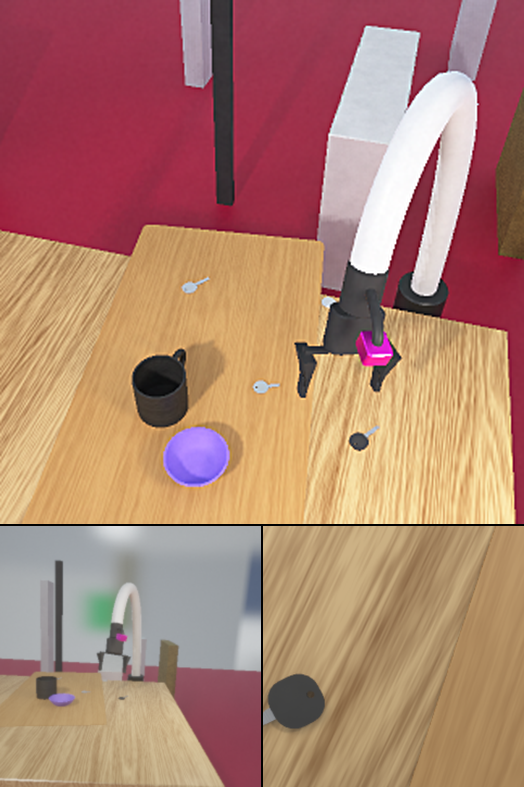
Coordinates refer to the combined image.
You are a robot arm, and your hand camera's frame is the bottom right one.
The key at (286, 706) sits 0.234 metres from the camera.
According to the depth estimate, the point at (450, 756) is 0.244 metres from the camera.
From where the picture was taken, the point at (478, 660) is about 0.246 metres away.
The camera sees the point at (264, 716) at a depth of 0.233 metres.
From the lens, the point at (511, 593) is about 0.248 metres away.
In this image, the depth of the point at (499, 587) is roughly 0.247 metres.
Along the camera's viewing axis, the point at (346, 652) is 0.240 metres out.
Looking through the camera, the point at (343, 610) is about 0.240 metres away.
